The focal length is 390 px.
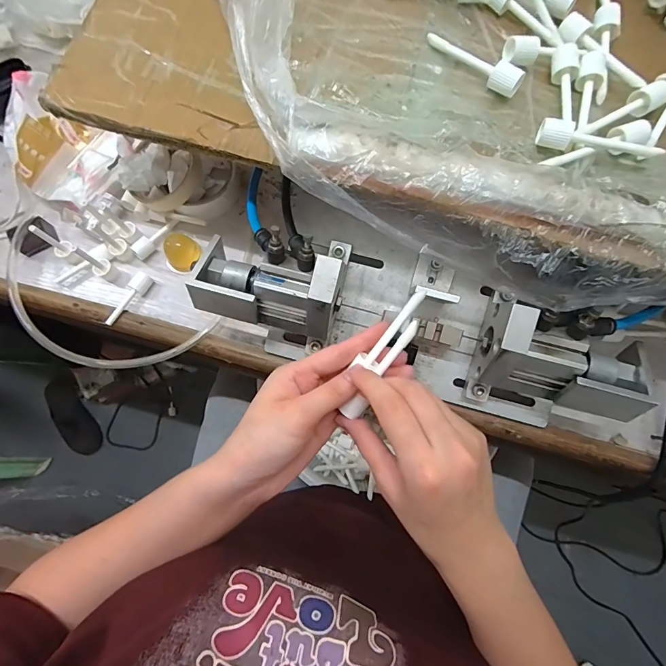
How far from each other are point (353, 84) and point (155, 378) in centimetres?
100.1

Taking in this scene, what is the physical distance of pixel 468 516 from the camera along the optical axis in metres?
0.225

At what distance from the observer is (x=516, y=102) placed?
0.296 meters

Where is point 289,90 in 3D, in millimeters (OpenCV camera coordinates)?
(-30, -167, 265)

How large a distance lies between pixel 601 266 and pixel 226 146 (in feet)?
0.911

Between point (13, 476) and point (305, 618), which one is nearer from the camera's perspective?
point (305, 618)

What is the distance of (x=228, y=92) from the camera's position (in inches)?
12.15

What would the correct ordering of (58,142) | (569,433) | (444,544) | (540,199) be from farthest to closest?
(58,142)
(569,433)
(540,199)
(444,544)

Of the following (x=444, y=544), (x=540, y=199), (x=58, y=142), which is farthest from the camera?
(x=58, y=142)

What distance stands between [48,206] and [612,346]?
61.9cm

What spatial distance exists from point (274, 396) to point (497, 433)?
23.9cm

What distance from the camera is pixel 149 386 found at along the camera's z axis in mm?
1100

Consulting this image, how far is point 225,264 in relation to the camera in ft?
1.131

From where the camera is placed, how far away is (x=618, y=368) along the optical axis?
0.319m

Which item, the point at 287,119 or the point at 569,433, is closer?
the point at 287,119

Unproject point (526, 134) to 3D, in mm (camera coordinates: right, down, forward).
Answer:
(145, -148, 290)

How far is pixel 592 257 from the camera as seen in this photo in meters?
0.255

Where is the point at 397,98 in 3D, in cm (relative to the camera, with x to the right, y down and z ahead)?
(5.0, -18.0, 29.8)

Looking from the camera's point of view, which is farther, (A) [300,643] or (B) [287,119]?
(B) [287,119]

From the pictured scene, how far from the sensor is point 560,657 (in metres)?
0.242

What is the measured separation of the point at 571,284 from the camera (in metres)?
0.264

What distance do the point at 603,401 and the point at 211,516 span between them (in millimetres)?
307

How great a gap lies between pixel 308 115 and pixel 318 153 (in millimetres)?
27
